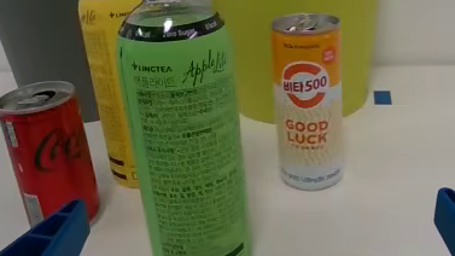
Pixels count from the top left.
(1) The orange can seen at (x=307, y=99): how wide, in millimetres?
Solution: Looks like 52 mm.
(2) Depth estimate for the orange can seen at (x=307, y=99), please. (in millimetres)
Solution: It's roughly 348 mm from the lens.
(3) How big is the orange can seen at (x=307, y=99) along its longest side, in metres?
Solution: It comes to about 0.140 m.
